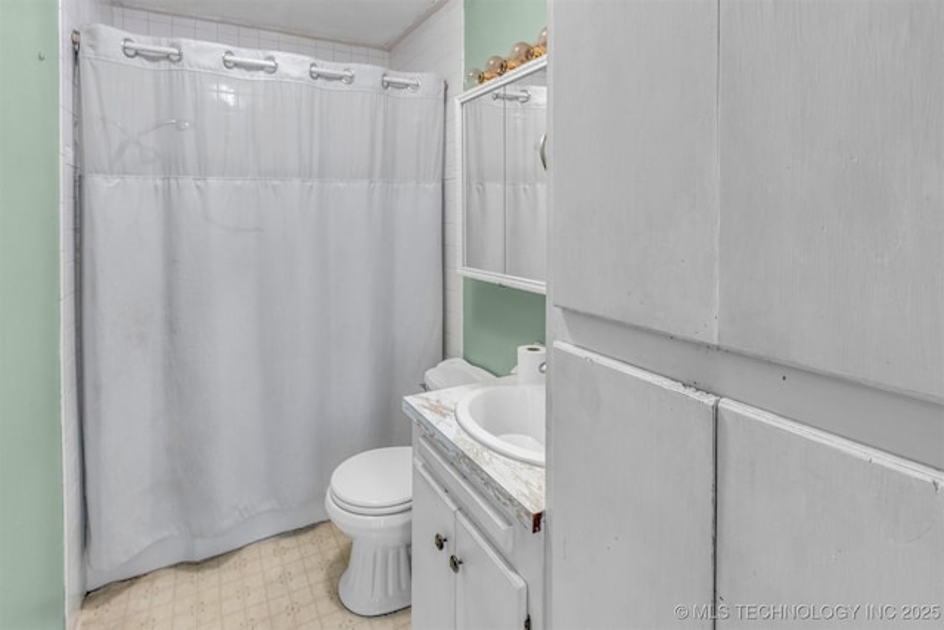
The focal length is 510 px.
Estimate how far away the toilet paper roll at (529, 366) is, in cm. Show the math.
Edge pixels: (532, 344), (532, 384)
Real span ≈ 11.9 cm
Apparent span = 384 - 344 = 40 px
Depth = focal length * real span / apparent span = 510 * 11.9 / 40 = 151.7 cm
